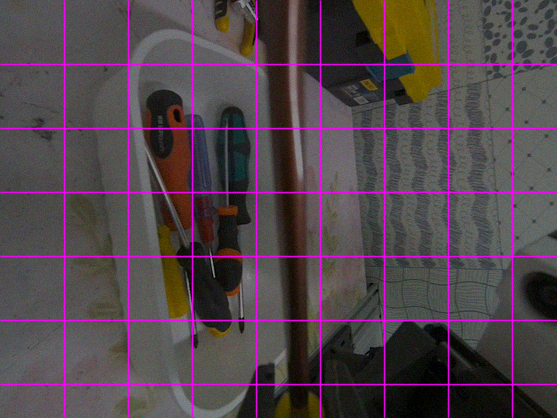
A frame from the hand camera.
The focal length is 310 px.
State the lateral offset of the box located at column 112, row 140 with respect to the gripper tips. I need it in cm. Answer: 11.5 left
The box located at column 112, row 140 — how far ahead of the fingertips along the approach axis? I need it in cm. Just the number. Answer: 12.7
